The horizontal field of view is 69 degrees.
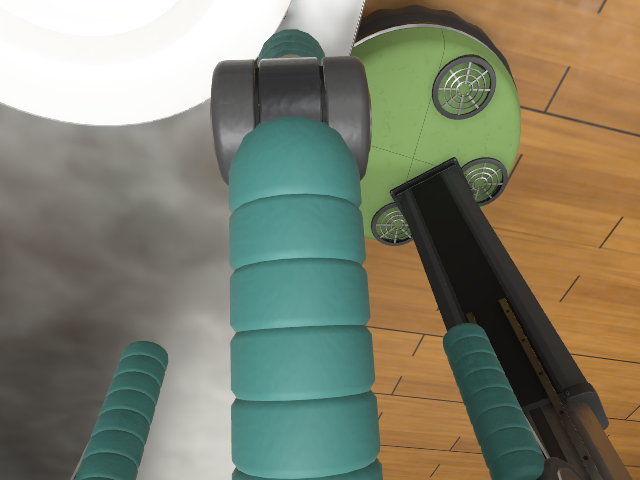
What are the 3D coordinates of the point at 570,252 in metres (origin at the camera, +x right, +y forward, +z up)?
(0.862, 1.613, -0.043)

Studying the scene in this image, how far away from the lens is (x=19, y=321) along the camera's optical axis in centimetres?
41.2

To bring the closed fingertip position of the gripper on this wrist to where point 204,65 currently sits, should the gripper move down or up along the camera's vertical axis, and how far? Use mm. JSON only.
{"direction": "up", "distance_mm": 113}

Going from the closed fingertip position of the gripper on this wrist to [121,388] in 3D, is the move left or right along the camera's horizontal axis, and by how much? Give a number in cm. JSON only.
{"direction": "left", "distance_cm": 5.0}

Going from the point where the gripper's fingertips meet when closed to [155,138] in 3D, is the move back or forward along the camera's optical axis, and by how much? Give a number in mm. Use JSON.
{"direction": "forward", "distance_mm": 187}

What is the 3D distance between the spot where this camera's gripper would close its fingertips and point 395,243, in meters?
1.123

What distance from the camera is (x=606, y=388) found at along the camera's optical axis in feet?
6.889

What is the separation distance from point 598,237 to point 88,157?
1.670m

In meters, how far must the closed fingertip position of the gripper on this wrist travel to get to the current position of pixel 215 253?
0.260

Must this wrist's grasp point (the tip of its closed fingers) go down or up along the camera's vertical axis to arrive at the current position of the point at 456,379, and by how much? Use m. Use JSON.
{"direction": "down", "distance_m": 0.032}

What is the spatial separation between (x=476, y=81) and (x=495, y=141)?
0.515 ft

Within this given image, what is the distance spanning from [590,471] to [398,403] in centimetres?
161.1

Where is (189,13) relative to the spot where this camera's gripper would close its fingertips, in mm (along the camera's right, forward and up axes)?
(-69, 133, 138)

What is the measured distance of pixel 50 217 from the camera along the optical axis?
0.352 m

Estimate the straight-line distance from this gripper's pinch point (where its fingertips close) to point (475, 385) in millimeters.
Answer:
57

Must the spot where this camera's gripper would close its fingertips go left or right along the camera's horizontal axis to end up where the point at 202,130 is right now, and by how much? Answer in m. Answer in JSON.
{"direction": "left", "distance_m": 0.075}

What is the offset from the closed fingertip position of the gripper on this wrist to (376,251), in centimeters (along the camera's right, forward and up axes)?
(19.3, 143.0, -2.9)

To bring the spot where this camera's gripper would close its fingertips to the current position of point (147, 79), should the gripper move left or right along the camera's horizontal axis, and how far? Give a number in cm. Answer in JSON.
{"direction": "left", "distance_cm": 9.9}

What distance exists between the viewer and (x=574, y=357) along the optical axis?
195.6 centimetres

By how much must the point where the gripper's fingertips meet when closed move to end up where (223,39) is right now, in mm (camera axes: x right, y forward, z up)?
(-51, 138, 125)
